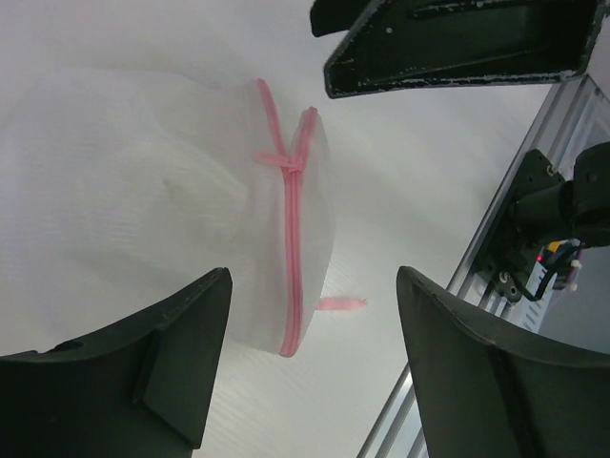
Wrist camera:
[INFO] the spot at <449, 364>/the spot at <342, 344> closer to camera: spot at <449, 364>
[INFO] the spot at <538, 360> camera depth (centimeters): 6
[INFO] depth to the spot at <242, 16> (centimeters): 34
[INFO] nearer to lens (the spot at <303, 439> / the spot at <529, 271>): spot at <303, 439>
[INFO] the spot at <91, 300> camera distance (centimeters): 25
